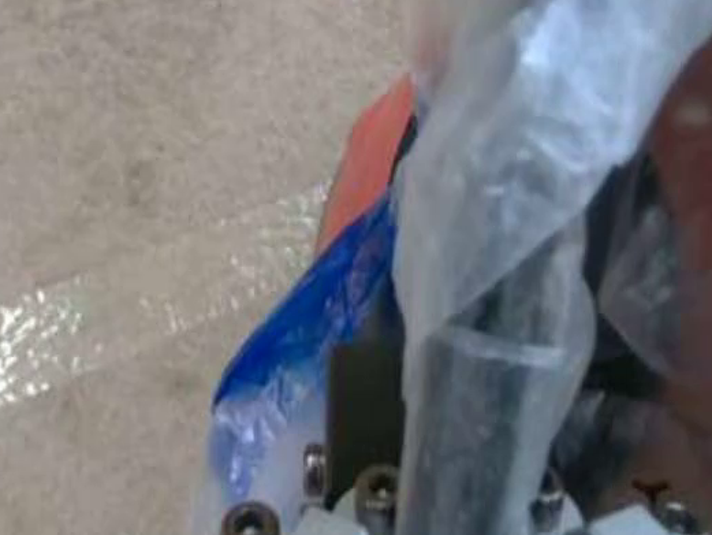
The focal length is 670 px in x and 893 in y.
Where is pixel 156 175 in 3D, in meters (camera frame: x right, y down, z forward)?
(-0.117, -0.040, 0.395)

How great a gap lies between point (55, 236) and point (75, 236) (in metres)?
0.011

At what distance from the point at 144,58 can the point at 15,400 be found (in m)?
0.166

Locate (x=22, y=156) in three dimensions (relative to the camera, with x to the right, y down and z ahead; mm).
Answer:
(-190, -47, 381)

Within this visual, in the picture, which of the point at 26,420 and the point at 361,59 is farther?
the point at 361,59

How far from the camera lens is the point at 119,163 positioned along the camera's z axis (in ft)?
1.285

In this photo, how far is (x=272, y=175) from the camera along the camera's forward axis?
1.342ft

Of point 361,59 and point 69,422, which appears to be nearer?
point 69,422

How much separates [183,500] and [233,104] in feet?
0.585

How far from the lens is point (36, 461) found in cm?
36.0

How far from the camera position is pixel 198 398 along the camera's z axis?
0.382m

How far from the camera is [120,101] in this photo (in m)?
0.397

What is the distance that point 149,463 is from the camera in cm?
37.2

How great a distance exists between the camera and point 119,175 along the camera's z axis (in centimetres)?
39.1

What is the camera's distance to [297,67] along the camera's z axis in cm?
42.2

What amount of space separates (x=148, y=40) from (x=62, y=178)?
80 mm

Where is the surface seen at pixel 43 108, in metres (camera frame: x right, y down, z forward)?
(-0.180, -0.069, 0.387)

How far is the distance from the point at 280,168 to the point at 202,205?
50mm

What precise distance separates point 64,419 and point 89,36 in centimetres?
16.9

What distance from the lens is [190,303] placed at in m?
0.389
